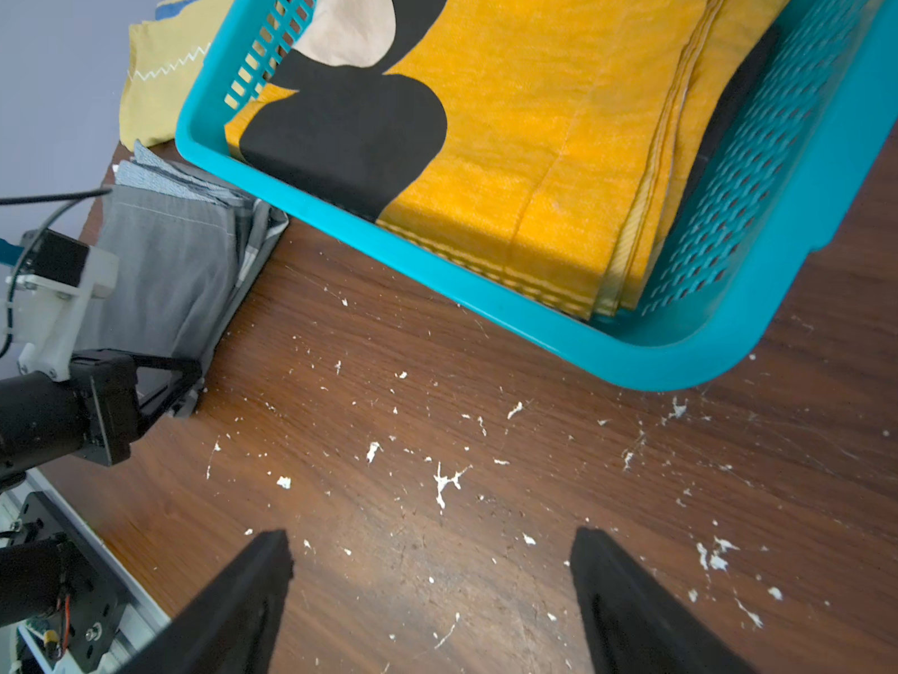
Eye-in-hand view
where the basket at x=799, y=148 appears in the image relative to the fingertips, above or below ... Above.
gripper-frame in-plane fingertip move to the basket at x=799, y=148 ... Right: 13.2cm, up: 8.4cm.
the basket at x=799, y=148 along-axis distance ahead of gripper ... 7.8cm.
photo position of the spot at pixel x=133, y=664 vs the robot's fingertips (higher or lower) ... Lower.
